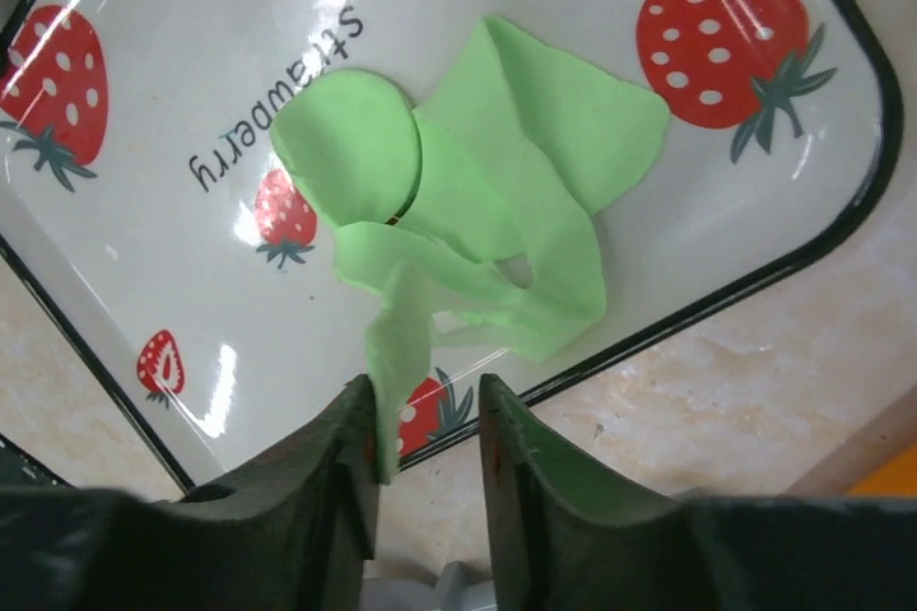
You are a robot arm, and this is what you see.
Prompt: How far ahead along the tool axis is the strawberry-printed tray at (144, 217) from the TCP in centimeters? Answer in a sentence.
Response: The forward offset of the strawberry-printed tray from the gripper's fingertips along the gripper's pointing direction is 13.0 cm.

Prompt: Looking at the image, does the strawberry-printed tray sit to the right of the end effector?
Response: No

